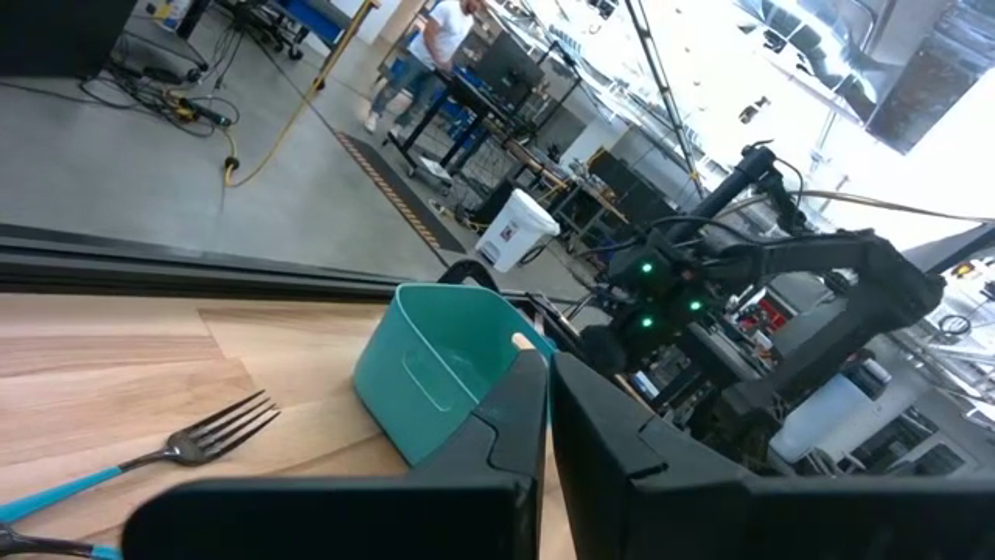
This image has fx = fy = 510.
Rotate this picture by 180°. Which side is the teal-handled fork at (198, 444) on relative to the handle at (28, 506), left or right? left
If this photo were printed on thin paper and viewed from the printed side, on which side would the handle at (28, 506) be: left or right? left
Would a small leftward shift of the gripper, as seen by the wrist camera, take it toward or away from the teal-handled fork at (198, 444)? toward
